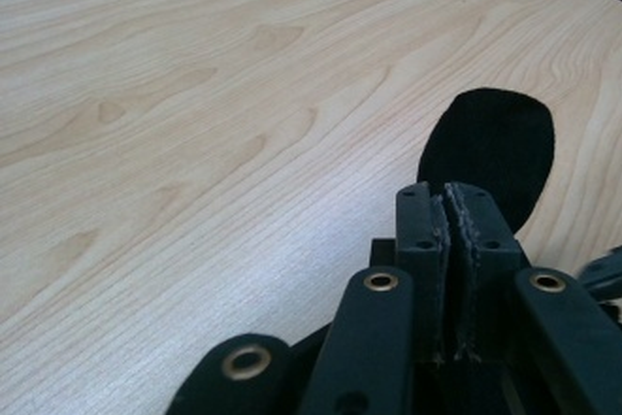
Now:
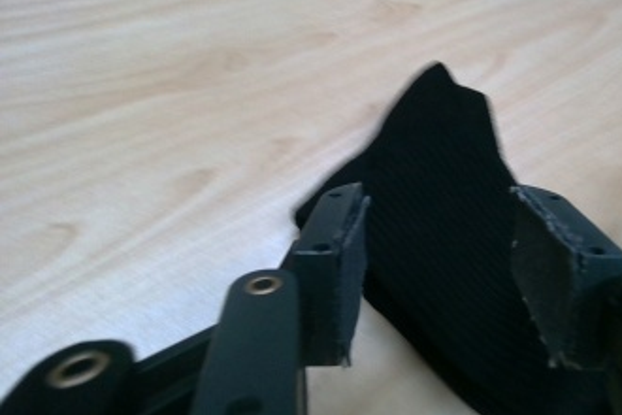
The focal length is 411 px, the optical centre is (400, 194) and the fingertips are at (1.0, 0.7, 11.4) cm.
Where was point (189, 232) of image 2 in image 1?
[72, 302]
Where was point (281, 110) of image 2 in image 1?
[165, 156]
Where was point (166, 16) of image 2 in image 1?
[23, 73]
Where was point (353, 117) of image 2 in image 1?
[243, 152]
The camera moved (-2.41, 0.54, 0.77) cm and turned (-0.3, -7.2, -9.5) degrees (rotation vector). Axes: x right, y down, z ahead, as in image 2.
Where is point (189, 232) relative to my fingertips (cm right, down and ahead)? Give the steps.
Same point in image 1: (72, 302)
Lens distortion: small
Without the rotation = (72, 302) rotated by (0.3, 7.2, 9.5) degrees = (138, 244)
Disparity in x = 138 - 189 = -51 px
Pixels from centre = 138 - 400 = -262 px
Depth = (focal length * move right - pixels from centre * move ahead) / disparity = (411 * (-2.41) - (-262) * 0.77) / (-51) = (-990.51 - (-201.74)) / (-51) = -788.77 / (-51) = 15.5 cm
Right of the camera = (x - centre x) * depth / focal length = (189 - 400) * 15.5 / 411 = -8.0 cm
Down from the camera = (y - centre y) * depth / focal length = (232 - 194) * 15.5 / 411 = 1.4 cm
Offset = (right, down, depth) - fingertips = (-8.0, 1.4, 15.5) - (1.0, 0.7, 11.4) = (-9.0, 0.7, 4.1) cm
Is that point where the fingertips would close? no
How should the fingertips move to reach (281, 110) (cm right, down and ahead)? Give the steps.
Same point in image 1: (165, 156)
Lens distortion: small
Without the rotation = (165, 156) rotated by (0.3, 7.2, 9.5) degrees = (238, 124)
Disparity in x = 238 - 281 = -43 px
Pixels from centre = 238 - 400 = -162 px
Depth = (focal length * move right - pixels from centre * move ahead) / disparity = (411 * (-2.41) - (-162) * 0.77) / (-43) = (-990.51 - (-124.74)) / (-43) = -865.77 / (-43) = 20.1 cm
Right of the camera = (x - centre x) * depth / focal length = (281 - 400) * 20.1 / 411 = -5.8 cm
Down from the camera = (y - centre y) * depth / focal length = (110 - 194) * 20.1 / 411 = -4.1 cm
Offset = (right, down, depth) - fingertips = (-5.8, -4.1, 20.1) - (1.0, 0.7, 11.4) = (-6.8, -4.8, 8.7) cm
Is that point where the fingertips would close? no
